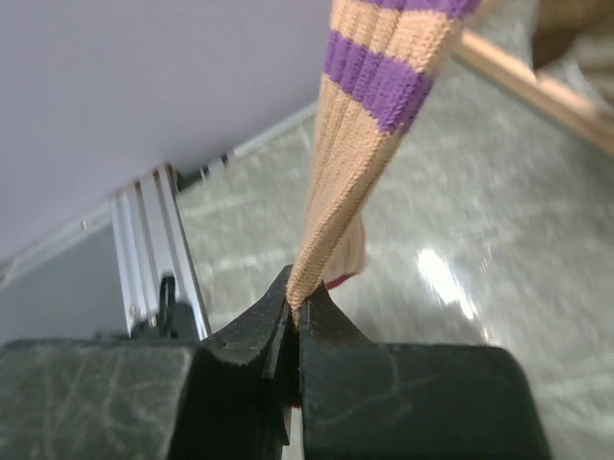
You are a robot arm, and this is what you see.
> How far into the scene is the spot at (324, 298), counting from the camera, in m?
The spot at (324, 298) sits about 0.107 m away.
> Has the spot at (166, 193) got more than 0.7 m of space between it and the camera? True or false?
false
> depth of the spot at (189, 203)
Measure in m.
0.464 m.
